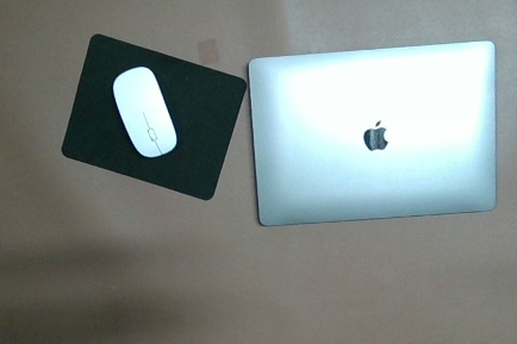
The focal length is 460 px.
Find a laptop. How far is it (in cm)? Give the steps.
Pixel: (384, 132)
Opposite edges: (254, 142), (494, 125)
Size in pixels = √((494 - 254)² + (142 - 125)²) = 241 px
Real size ≈ 30.1 cm
Distance = focal length × real size / size in pixels = 460 × 30.1 / 241 = 57.5 cm
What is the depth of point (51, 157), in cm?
60.2
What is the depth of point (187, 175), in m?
0.599
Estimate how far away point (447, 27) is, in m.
0.566
